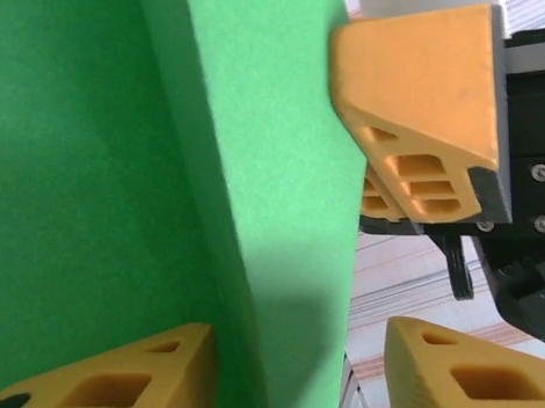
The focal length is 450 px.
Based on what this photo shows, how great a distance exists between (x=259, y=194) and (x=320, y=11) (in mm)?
32

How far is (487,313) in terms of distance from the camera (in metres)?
0.67

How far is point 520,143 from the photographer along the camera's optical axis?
0.14 metres

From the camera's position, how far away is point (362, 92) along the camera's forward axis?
3.03 inches

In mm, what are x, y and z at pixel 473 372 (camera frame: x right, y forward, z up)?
(32, 72, -27)

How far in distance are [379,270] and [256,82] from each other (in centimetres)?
68.3

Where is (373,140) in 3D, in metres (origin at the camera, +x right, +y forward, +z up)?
(0.019, 0.085, 0.012)

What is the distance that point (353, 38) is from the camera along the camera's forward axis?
77 mm

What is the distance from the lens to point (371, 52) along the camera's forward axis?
0.254 ft

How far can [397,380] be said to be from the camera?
8.5 centimetres

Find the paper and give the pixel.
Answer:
(101, 130)

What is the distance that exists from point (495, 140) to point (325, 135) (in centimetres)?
3.3

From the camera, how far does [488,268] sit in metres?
0.23

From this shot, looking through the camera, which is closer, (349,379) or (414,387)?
(414,387)

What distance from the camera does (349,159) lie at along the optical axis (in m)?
0.09

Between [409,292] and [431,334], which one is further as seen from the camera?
[409,292]

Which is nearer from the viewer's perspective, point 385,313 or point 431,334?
point 431,334

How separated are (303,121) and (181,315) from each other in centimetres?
4.9
